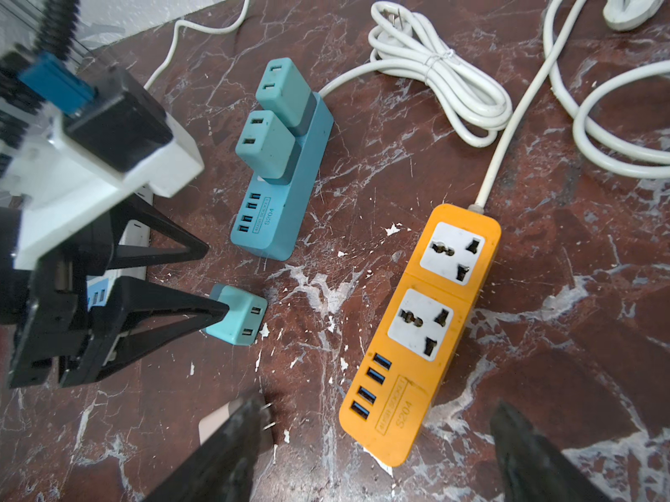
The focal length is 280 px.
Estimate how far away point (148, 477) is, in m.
0.249
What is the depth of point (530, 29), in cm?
26.5
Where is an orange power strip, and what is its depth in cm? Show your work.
Location: (430, 312)
Edges: (383, 316), (455, 348)
Span in the image = √((455 − 383)² + (348 − 316)²) = 79 px
Real span ≈ 5.0 cm
Depth = focal length × real span ÷ span in the image = 280 × 5.0 ÷ 79 = 17.7 cm
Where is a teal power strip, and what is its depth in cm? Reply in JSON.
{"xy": [285, 191], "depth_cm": 25.8}
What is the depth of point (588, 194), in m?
0.207
